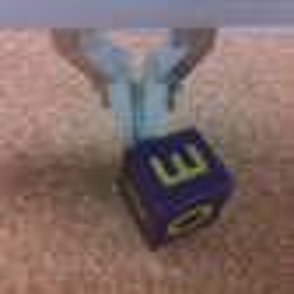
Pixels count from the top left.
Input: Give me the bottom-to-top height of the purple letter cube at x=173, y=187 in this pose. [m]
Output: Around 0.035 m.
